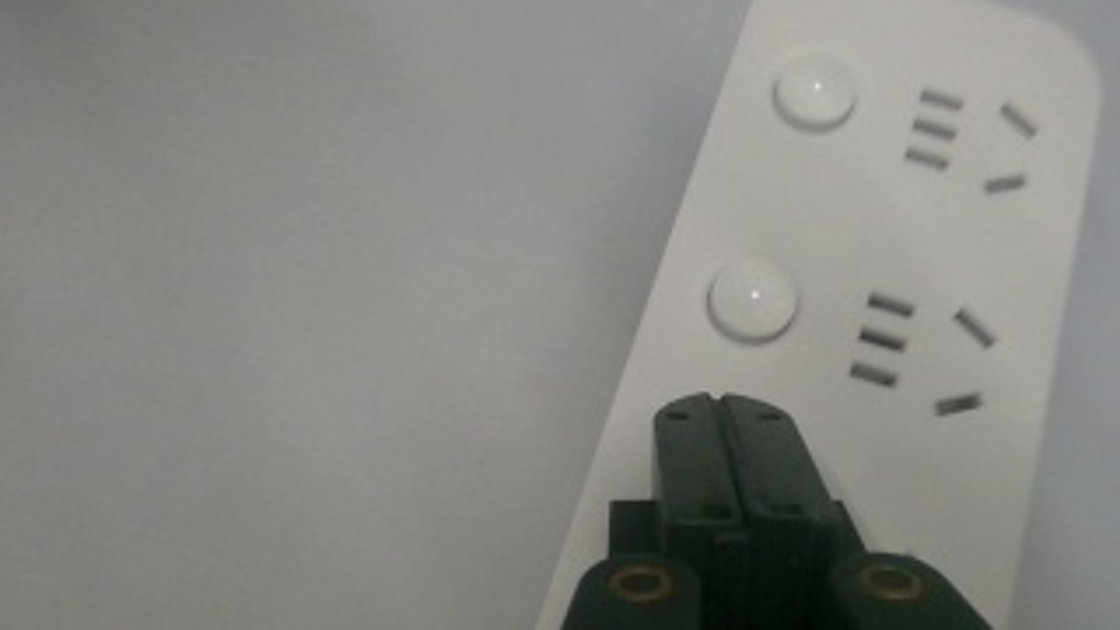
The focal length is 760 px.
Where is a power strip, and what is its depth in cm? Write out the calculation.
Pixel: (859, 299)
Edges: (648, 309), (1048, 383)
Apparent size = √((1048 - 648)² + (383 - 309)²) = 407 px
True size ≈ 6.6 cm
Distance = focal length · true size / apparent size = 760 · 6.6 / 407 = 12.3 cm
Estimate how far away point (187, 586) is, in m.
0.142
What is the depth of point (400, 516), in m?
0.147
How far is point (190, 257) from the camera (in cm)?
16.0
